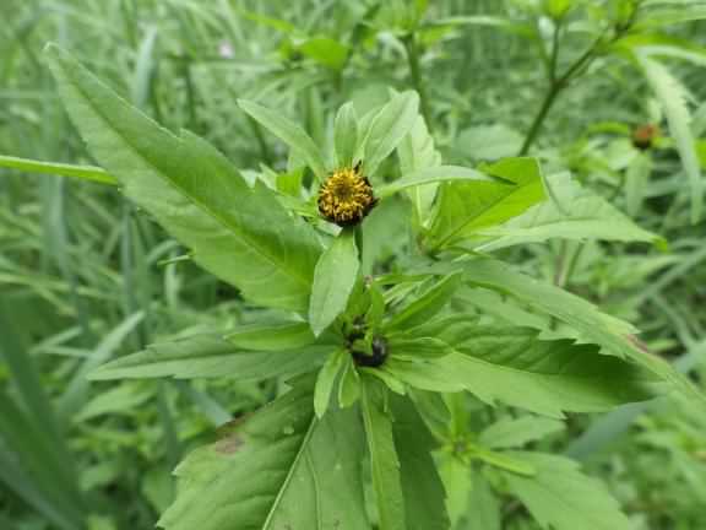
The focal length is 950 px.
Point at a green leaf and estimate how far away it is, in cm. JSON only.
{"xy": [195, 193], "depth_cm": 20.9}
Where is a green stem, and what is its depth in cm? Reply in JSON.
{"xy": [558, 86], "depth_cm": 34.8}
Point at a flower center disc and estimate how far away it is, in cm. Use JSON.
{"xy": [346, 198], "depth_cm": 22.5}
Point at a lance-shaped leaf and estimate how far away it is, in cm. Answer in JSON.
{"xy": [530, 373], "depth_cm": 23.0}
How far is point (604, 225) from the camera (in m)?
0.25
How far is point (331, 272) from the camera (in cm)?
21.0
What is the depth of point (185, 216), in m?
0.21
